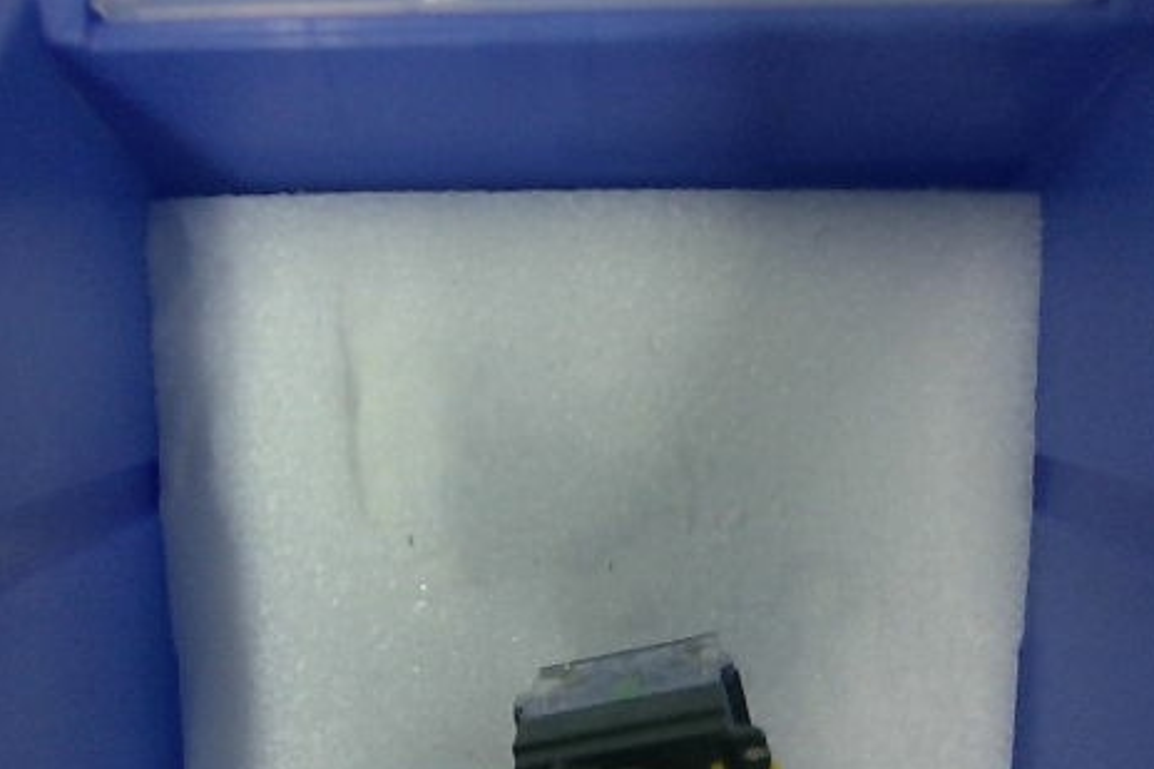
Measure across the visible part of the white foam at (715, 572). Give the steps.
Physical size ≈ 16.8 cm
Edge pixels: (172, 596), (1025, 559)
Size in pixels = √((1025 - 172)² + (596 - 559)²) = 854 px
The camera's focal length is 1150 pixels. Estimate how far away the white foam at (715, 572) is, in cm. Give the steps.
Distance from the camera = focal length · physical size / size in pixels = 1150 · 16.8 / 854 = 22.6 cm
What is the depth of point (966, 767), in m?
0.230
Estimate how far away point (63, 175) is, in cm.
19.1
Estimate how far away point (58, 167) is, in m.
0.189
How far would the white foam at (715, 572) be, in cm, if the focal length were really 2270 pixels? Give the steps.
Distance from the camera = focal length · physical size / size in pixels = 2270 · 16.8 / 854 = 44.7 cm
